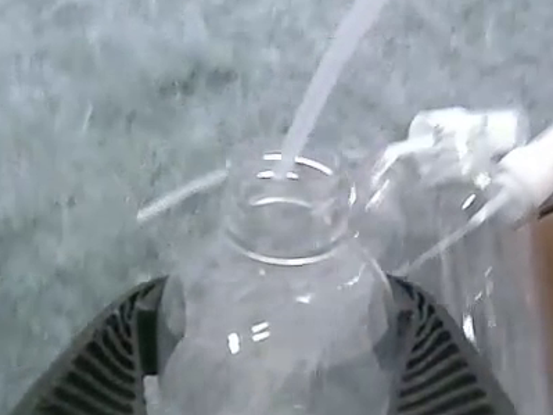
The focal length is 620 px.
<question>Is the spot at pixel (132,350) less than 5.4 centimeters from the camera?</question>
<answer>no</answer>
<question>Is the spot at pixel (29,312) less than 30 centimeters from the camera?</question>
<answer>yes</answer>
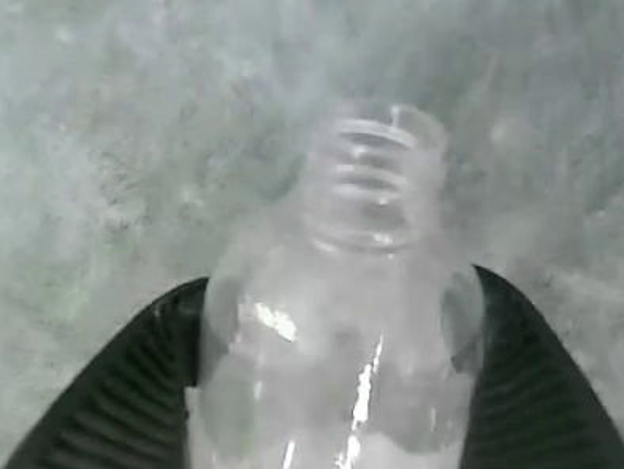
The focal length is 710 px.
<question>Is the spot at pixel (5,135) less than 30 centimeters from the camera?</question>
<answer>yes</answer>
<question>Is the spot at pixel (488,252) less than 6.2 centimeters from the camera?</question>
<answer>no</answer>
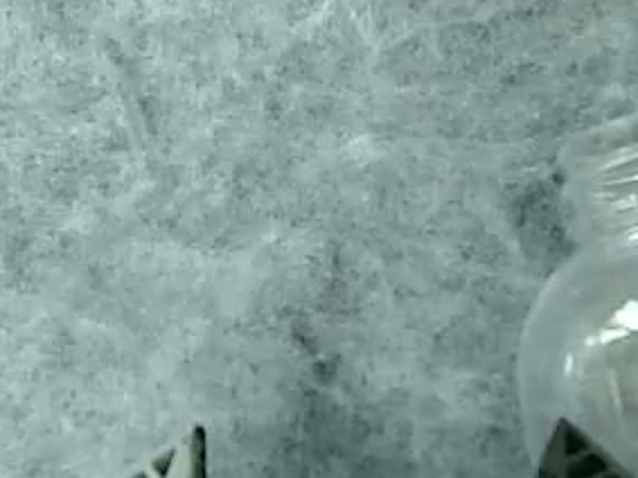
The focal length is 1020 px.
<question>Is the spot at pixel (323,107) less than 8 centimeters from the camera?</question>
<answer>no</answer>
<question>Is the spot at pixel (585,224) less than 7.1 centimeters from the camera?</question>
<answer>no</answer>
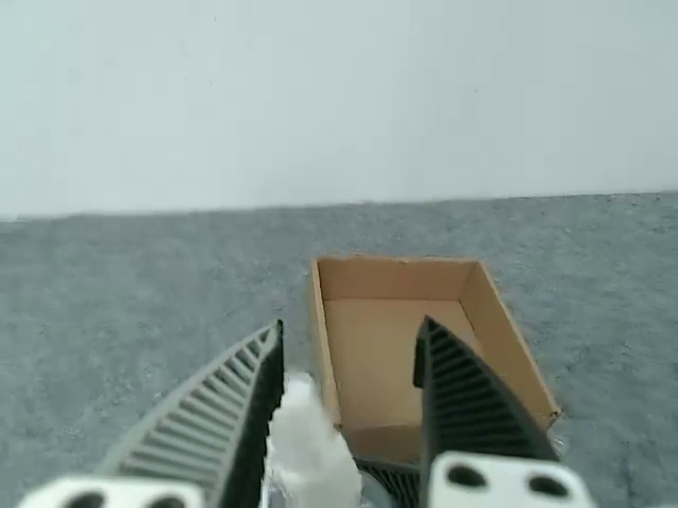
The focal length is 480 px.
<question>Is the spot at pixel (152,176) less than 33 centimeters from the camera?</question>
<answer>no</answer>
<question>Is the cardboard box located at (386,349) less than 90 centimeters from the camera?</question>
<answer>yes</answer>
